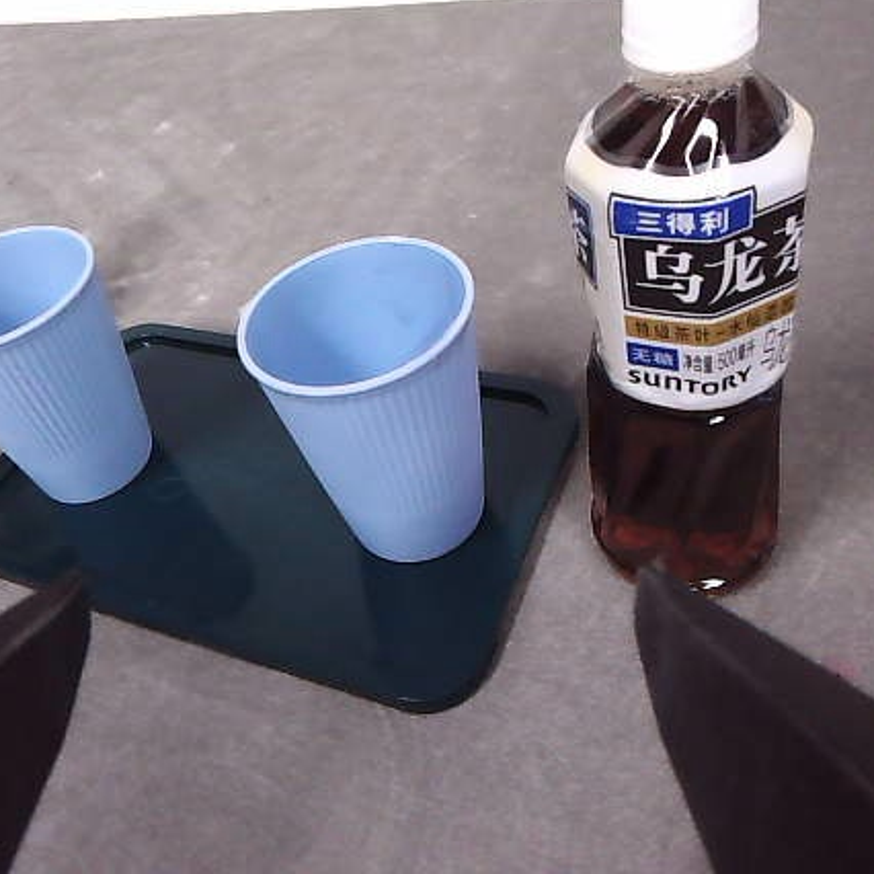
Could a small rightward step, from the camera's view, help line the gripper up with the cup? -> No
Is this statement false or true: the bottle seen at (688, 165) is not to the right of the cup? -> False
A caption banner slides in from one edge of the photo. From which edge, bottom or top, must it come to cover the cup before the bottle seen at (688, 165)? -> Bottom
To bring the camera into contact with one of the bottle seen at (688, 165) or the cup, which needs more travel? -> The cup
Lowering the maximum range of a depth filter until one of the bottle seen at (688, 165) or the cup is dropped, which goes first? -> The cup
Which side of the photo is the tray seen at (224, 550) on, right or left? -> Left
